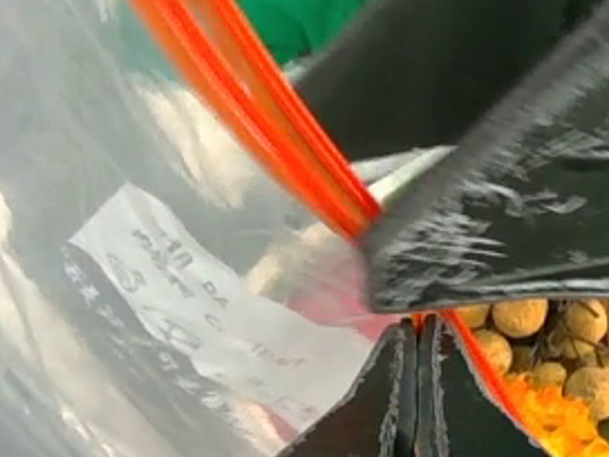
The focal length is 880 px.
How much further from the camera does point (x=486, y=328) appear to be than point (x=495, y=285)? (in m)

0.305

